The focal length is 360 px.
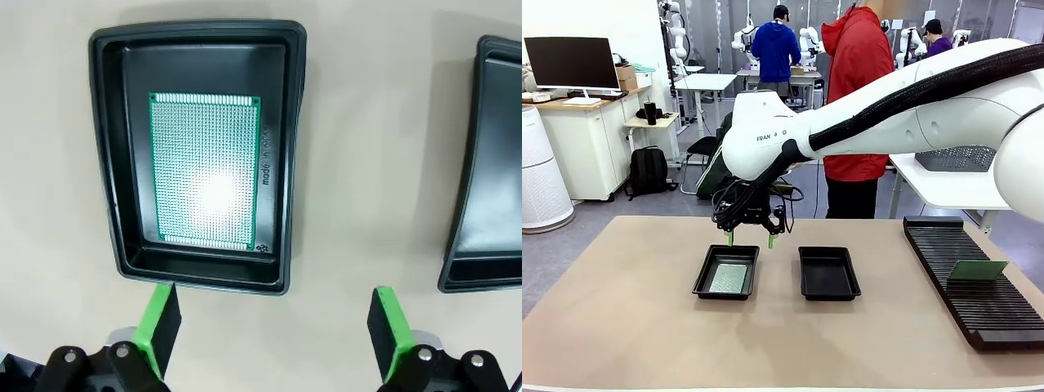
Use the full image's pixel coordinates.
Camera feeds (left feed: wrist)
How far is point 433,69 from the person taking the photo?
0.212m

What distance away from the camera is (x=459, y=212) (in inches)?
9.04

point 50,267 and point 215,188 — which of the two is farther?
point 50,267

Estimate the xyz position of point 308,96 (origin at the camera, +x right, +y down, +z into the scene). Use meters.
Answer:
(0.031, -0.066, 0.230)

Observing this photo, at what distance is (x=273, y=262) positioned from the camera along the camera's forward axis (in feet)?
0.899

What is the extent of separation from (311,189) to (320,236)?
0.039 meters

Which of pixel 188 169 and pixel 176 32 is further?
pixel 188 169

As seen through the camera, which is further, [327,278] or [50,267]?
[50,267]

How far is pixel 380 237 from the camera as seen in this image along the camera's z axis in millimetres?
264

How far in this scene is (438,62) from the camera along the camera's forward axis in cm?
21.0

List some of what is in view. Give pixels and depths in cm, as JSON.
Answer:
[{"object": "BCB", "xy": [206, 170], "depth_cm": 25.8}]

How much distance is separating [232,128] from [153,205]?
0.090 metres

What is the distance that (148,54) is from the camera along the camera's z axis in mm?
226

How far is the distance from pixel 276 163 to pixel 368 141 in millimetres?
66

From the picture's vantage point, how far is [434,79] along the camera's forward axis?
215 mm

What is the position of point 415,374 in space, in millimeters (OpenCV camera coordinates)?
(41, 48, 81)

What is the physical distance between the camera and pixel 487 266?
0.253 metres

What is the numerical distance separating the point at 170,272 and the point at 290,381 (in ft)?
0.599
